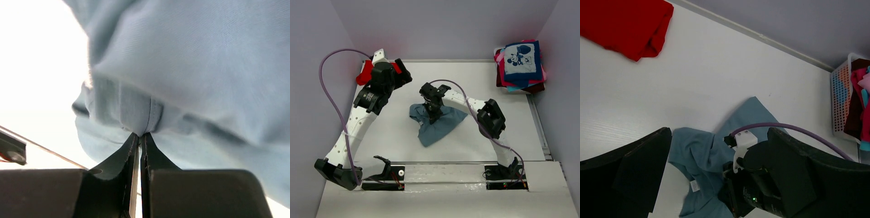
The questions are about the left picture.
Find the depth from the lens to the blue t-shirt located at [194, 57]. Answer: Approximately 11.4 centimeters.
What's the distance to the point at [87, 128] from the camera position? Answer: Roughly 21.4 centimeters from the viewpoint.
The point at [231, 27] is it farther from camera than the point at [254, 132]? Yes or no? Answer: No
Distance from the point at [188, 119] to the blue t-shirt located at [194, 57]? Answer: Looks like 5.8 centimeters.
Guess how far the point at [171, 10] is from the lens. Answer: 10.2 centimeters, roughly.
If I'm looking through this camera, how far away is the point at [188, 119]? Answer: Around 15.5 centimeters.
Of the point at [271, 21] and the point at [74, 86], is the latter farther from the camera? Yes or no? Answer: Yes
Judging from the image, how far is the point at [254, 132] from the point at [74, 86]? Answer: 17.3 centimeters
